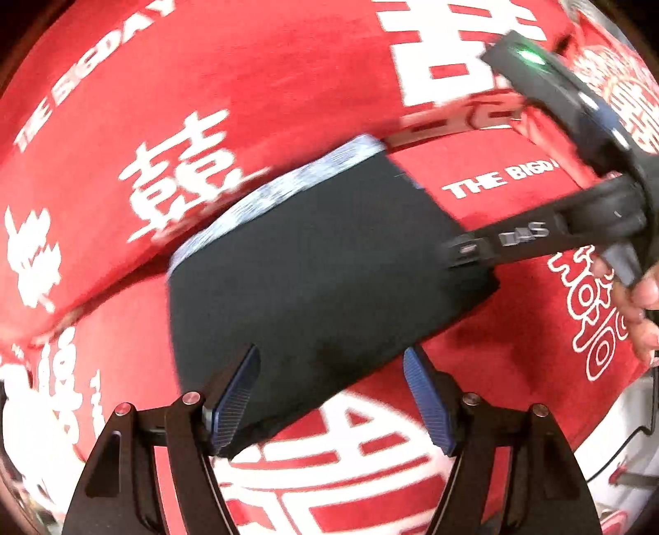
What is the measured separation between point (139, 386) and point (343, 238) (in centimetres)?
32.2

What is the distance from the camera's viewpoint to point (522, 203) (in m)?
0.22

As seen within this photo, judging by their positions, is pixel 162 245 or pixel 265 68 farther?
pixel 162 245

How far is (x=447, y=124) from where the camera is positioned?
0.30 m

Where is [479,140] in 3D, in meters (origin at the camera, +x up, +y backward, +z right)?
(0.199, -0.282, 0.212)

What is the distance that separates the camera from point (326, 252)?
0.24 m

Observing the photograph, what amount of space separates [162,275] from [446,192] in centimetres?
39.4

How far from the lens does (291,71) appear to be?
198mm

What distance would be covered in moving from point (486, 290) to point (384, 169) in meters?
0.18

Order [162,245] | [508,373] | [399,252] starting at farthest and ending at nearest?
[162,245], [399,252], [508,373]

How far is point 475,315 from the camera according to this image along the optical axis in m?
0.19

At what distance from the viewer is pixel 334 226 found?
0.814 feet

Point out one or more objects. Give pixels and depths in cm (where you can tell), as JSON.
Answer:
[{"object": "dark cable", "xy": [618, 449]}, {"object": "red cloth", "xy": [288, 82], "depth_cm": 20.8}, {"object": "blue-grey patterned waistband", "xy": [264, 198], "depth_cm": 28.4}]

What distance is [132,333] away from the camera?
0.905ft

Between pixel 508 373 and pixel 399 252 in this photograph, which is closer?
pixel 508 373

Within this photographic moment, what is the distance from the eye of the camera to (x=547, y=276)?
18.3cm

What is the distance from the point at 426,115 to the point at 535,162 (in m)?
0.17

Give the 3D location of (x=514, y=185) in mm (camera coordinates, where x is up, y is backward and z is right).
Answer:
(113, -235, 221)
